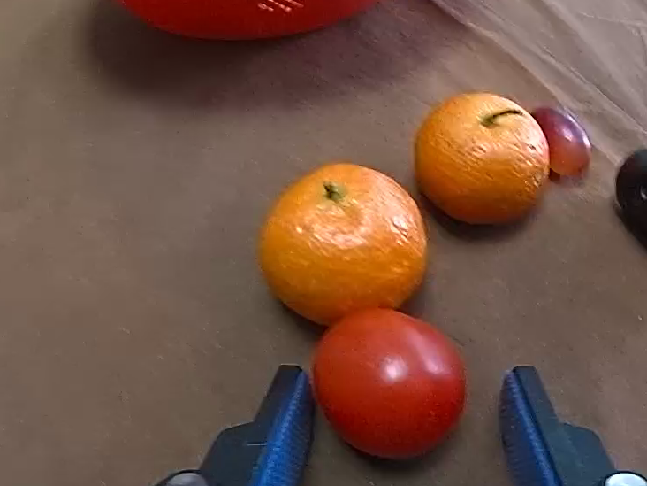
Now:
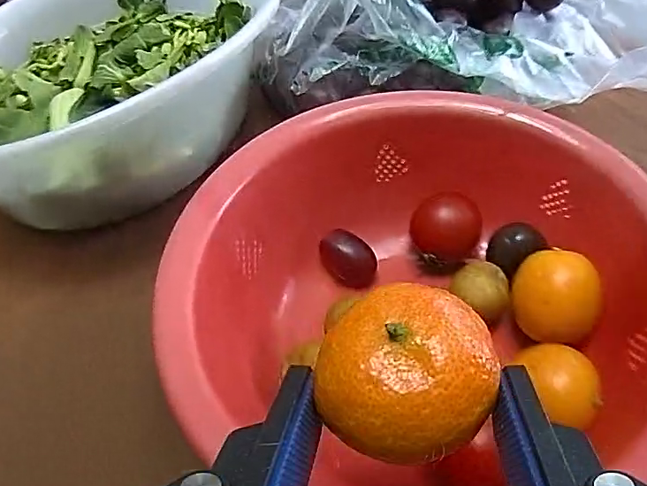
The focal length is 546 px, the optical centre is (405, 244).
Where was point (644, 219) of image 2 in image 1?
out of view
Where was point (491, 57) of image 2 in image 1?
out of view
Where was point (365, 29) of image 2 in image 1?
out of view
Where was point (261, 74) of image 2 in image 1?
out of view
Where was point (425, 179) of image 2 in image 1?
out of view
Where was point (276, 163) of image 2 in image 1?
out of view
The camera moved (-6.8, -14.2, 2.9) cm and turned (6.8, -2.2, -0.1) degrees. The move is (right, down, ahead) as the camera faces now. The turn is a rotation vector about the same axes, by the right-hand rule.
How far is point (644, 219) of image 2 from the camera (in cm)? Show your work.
Same point in image 1: out of view, so can't triangulate
Depth by eye ~ 20.2 cm
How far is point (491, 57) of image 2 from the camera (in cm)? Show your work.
Same point in image 1: out of view, so can't triangulate
Depth by eye ~ 27.1 cm
